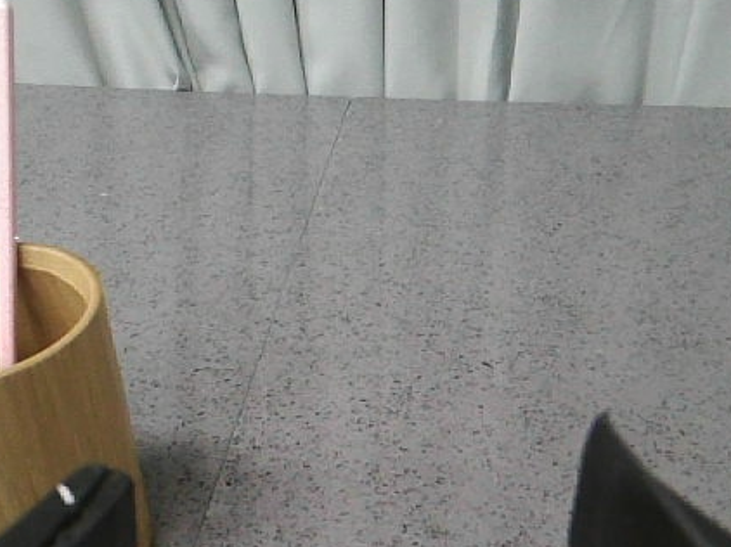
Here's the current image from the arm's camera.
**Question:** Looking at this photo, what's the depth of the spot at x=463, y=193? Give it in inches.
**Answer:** Roughly 24.4 inches

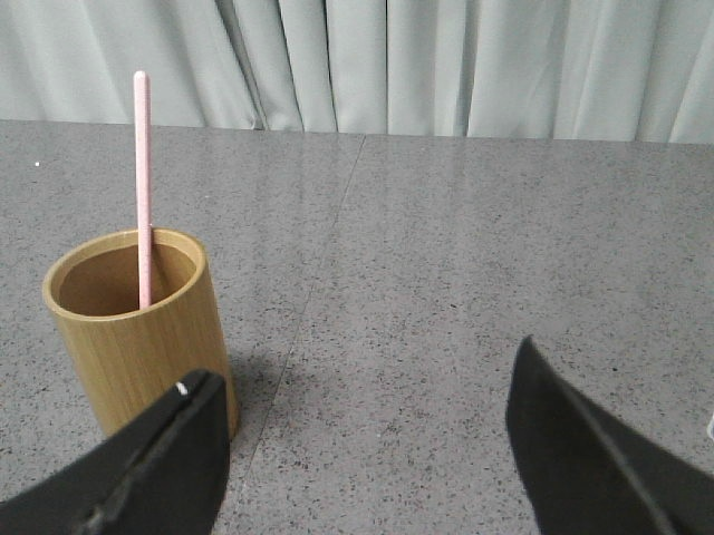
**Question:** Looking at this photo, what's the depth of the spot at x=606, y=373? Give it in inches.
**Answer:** Roughly 15.6 inches

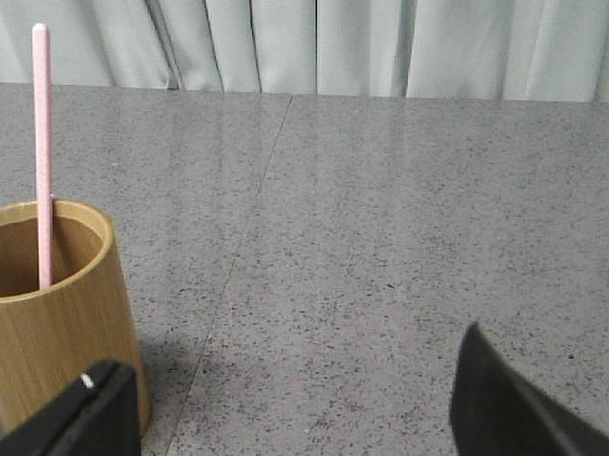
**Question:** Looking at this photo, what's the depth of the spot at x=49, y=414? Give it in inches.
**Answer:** Roughly 3.5 inches

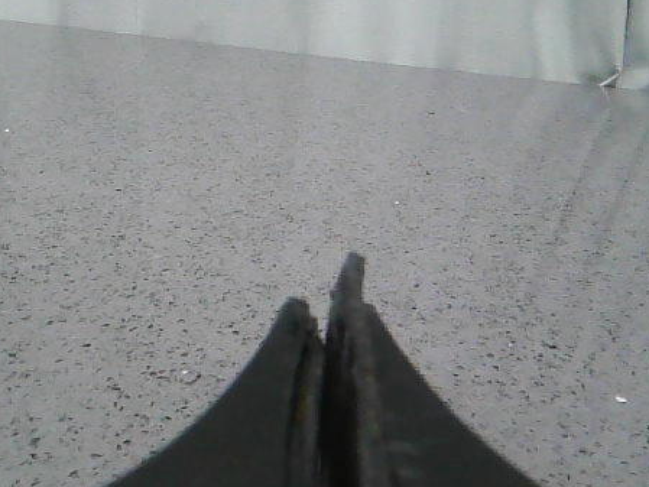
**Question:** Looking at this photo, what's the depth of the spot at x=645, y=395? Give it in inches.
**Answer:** Roughly 10.6 inches

